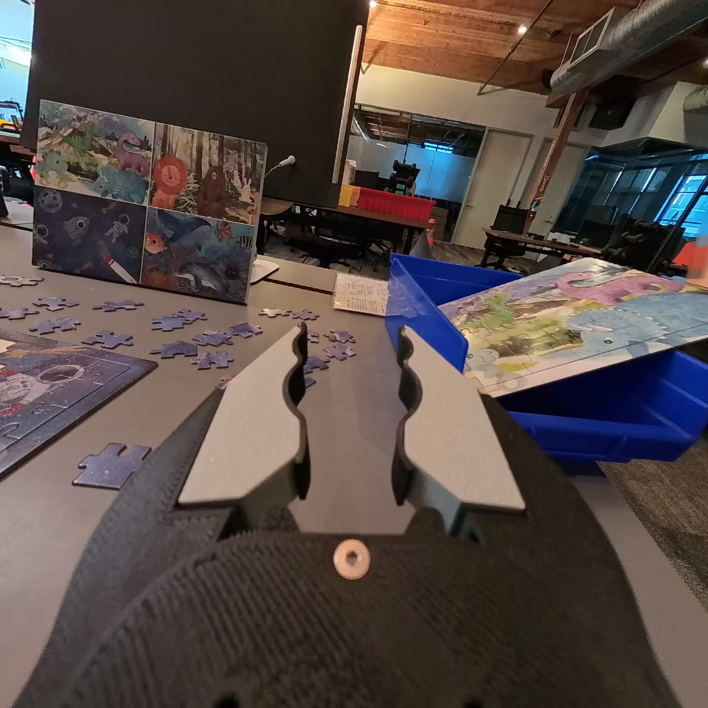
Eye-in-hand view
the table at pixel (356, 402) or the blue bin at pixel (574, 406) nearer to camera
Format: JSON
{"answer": "table"}

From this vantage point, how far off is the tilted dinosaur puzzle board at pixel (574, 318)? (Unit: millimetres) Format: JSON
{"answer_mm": 321}

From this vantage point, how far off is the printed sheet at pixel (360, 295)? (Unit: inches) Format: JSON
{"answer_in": 22.2}

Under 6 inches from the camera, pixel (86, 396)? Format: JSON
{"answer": false}

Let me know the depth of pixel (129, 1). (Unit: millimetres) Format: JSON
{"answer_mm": 409}

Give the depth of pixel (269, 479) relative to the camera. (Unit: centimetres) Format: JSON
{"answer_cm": 6.6}

